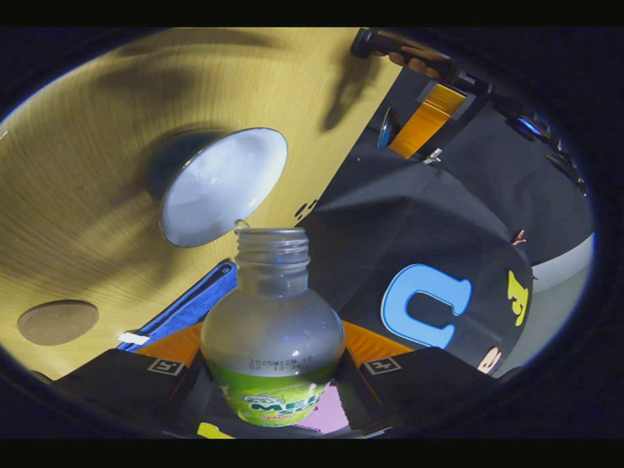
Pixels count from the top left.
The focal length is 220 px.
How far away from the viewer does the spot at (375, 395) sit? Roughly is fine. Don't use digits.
six centimetres

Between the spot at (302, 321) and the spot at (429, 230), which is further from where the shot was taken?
the spot at (429, 230)

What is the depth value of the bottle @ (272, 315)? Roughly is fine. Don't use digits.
eight centimetres

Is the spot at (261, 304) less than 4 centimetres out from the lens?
no

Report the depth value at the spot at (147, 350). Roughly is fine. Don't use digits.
seven centimetres

